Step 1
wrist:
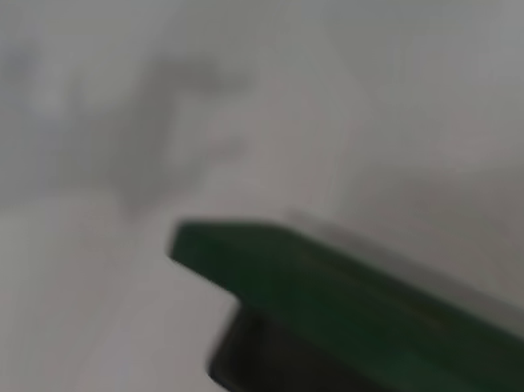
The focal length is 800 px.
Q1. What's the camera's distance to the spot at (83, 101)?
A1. 52.7 cm from the camera.

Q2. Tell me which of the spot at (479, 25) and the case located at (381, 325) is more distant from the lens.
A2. Looks like the spot at (479, 25).

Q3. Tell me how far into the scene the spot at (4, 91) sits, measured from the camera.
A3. 58.9 cm or so.

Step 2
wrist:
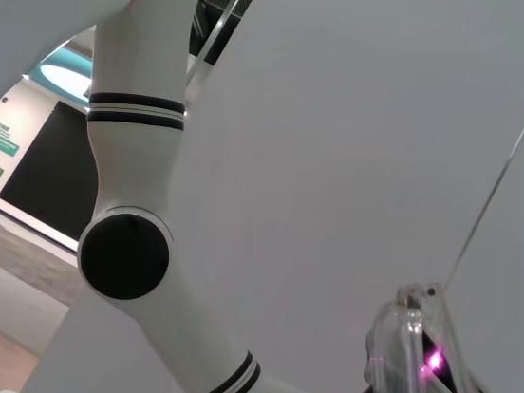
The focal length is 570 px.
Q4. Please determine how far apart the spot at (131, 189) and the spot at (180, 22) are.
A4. That's roughly 11.4 cm.

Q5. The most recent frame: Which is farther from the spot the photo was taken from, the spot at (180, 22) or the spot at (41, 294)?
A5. The spot at (41, 294) is deeper.

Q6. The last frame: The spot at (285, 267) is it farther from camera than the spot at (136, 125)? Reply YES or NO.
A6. YES

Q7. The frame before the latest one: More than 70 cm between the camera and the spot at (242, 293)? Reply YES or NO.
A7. NO

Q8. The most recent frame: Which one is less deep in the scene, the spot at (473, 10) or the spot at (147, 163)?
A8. Looks like the spot at (147, 163).

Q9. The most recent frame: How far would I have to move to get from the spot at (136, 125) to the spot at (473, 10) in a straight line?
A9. roughly 59.4 cm

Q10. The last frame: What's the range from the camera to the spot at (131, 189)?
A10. It's roughly 38.6 cm from the lens.

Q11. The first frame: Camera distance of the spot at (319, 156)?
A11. 39.5 cm.

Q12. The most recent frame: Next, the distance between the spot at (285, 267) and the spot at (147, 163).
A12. Estimated: 36.6 cm.

